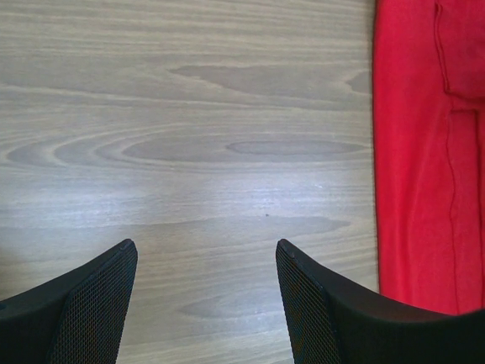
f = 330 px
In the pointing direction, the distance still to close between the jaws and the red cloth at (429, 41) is 31cm.
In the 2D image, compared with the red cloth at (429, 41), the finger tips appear lower.
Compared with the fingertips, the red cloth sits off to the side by 25cm to the right.
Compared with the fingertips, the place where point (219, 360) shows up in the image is lower.
